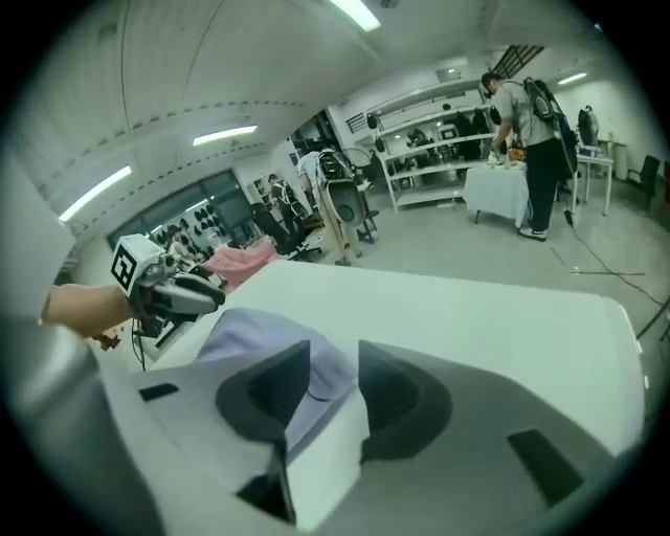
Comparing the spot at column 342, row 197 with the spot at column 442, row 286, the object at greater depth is the spot at column 342, row 197.
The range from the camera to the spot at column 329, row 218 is 1.60 m.
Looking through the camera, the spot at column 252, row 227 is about 4.16 m away.
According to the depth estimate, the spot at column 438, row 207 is 2.25 m from the camera.
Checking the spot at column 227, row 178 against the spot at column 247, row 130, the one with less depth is the spot at column 247, row 130.
